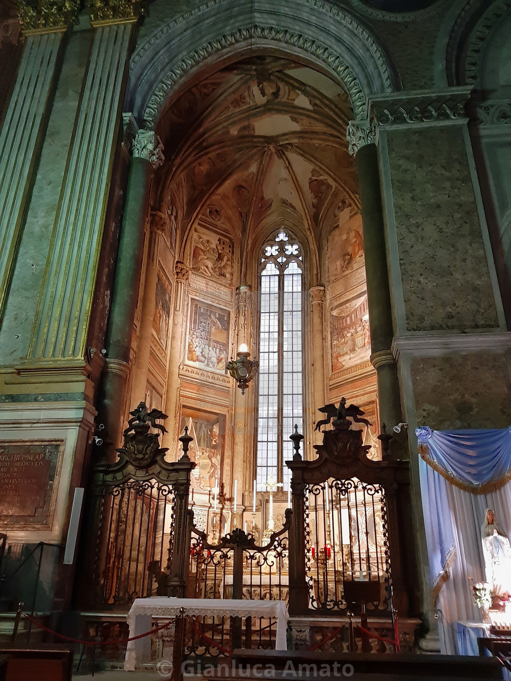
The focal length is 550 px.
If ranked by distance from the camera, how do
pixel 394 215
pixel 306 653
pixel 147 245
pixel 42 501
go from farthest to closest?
pixel 147 245 > pixel 394 215 > pixel 42 501 > pixel 306 653

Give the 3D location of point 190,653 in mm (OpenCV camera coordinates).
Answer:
(-848, 4089, 7180)

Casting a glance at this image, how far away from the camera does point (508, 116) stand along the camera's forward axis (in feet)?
35.8

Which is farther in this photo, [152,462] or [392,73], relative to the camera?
[392,73]

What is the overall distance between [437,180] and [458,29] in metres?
4.04

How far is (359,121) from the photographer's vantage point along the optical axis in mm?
11508

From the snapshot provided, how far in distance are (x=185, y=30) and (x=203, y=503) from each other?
12015 mm

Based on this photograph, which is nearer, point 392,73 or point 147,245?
point 392,73

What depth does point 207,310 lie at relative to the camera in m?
18.5

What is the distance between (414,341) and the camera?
8.80 m

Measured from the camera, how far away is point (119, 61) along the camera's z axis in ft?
39.2

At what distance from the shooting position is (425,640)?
7.09 m

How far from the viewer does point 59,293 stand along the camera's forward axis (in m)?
9.62

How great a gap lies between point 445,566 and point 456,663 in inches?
154

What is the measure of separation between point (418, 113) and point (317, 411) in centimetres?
955

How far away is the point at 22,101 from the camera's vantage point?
11.7 m

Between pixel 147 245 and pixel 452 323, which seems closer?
pixel 452 323

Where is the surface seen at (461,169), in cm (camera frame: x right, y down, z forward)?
(382, -316, 1020)

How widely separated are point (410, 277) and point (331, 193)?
10726 mm

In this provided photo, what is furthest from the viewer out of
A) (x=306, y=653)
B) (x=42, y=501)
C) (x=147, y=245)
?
(x=147, y=245)

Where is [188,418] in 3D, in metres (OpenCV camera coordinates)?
(-2.03, 2.37, 16.64)

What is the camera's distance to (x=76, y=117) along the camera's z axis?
37.6ft

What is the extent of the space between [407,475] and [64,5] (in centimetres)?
1271
